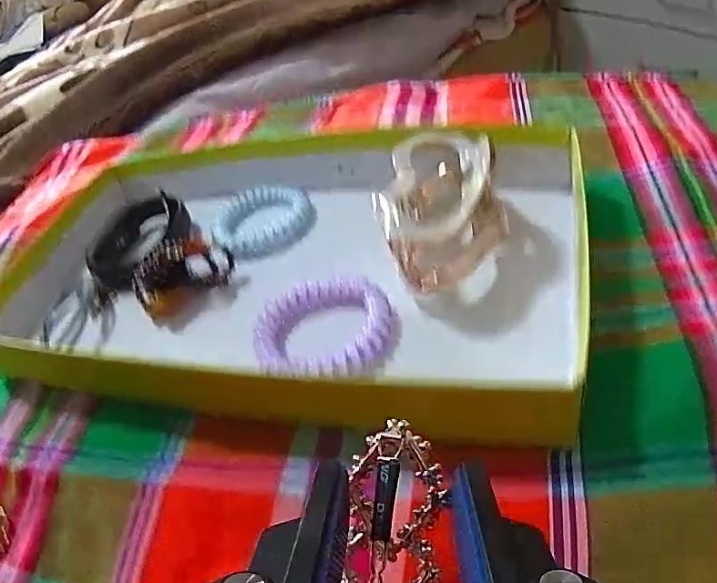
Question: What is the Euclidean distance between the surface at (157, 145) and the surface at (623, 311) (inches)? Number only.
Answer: 13.9

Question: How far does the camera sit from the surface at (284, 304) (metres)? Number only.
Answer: 0.225

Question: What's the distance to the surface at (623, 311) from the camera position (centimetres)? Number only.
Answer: 19.4

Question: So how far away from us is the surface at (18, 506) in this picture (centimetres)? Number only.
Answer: 18.6

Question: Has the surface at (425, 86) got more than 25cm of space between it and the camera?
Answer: Yes.

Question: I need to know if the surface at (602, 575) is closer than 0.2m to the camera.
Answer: Yes.

